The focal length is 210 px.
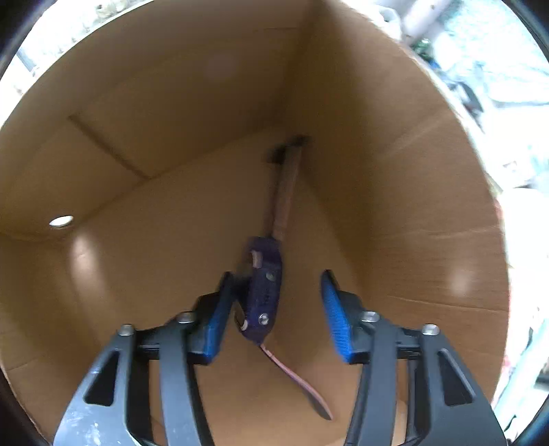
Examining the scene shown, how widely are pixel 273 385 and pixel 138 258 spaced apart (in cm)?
13.6

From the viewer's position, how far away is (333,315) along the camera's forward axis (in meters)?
0.09

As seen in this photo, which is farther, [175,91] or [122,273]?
[122,273]

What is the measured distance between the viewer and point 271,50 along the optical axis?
0.08m

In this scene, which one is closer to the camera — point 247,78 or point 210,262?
point 247,78

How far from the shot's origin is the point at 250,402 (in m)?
0.12

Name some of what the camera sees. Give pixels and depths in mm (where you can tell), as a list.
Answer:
- dark watch (264, 295)
- box floor (154, 257): 123 mm

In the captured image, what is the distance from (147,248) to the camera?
0.403 ft

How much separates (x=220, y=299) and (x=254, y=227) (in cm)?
6.1

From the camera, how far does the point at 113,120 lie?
67 millimetres

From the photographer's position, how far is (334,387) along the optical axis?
136 mm

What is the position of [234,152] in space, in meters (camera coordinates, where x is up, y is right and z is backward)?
(0.052, -0.033, -0.142)

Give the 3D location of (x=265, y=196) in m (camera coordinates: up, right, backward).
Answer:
(0.020, -0.010, -0.142)

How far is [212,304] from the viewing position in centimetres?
8.4

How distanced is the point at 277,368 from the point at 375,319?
0.10m

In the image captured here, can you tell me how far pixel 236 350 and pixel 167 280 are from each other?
2.67 inches

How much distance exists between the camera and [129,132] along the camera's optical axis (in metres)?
0.08

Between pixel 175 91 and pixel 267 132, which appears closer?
pixel 175 91
